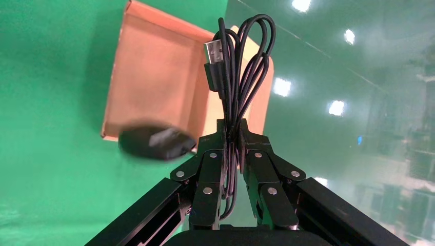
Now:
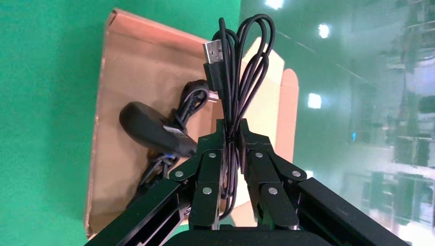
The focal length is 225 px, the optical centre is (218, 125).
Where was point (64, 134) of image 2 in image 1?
[93, 76]
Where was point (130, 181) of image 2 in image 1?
[132, 115]
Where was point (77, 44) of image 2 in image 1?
[106, 21]
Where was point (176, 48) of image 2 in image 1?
[172, 29]
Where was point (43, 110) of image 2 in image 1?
[83, 60]
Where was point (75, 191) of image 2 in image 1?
[97, 114]
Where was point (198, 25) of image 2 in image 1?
[190, 14]
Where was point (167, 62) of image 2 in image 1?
[164, 38]
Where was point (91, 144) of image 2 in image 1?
[109, 85]
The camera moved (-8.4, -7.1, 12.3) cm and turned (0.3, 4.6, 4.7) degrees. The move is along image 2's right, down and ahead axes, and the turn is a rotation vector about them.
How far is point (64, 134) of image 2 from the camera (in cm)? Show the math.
Match in image 1: (93, 76)
Lens distortion: small
Corrected for the turn = (93, 76) rotated by (-0.3, -4.6, -4.7) degrees = (65, 86)
Shift in y = 86 − 134 = -48 px
Pixels from centre = 86 − 125 = -39 px
Depth = (focal length × move down − pixels from centre × move ahead) ÷ shift = (225 × (-7.1) − (-39) × 12.3) ÷ (-48) = (-1597.5 − (-479.7)) ÷ (-48) = -1117.8 ÷ (-48) = 23.3 cm
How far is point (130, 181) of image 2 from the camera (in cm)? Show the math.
Match in image 1: (132, 115)
Lens distortion: small
Corrected for the turn = (132, 115) rotated by (-0.3, -4.6, -4.7) degrees = (110, 124)
Shift in y = 124 − 181 = -57 px
Pixels from centre = 124 − 125 = -1 px
Depth = (focal length × move down − pixels from centre × move ahead) ÷ shift = (225 × (-7.1) − (-1) × 12.3) ÷ (-57) = (-1597.5 − (-12.3)) ÷ (-57) = -1585.2 ÷ (-57) = 27.8 cm
